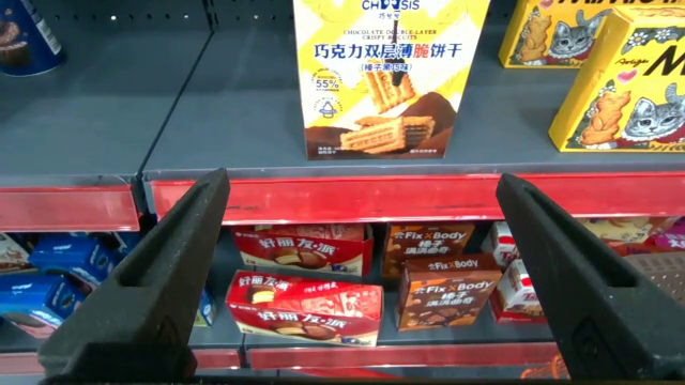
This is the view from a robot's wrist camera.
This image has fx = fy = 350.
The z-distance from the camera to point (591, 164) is two hundred ninety-four millimetres.
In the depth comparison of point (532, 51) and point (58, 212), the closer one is point (58, 212).
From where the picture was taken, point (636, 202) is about three hundred four millimetres away.
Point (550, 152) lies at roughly three hundred two millimetres from the camera.
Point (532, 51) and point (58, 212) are four hundred ninety-one millimetres apart.
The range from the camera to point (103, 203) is two hundred eighty-eight millimetres.
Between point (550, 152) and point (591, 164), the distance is thirty-two millimetres.
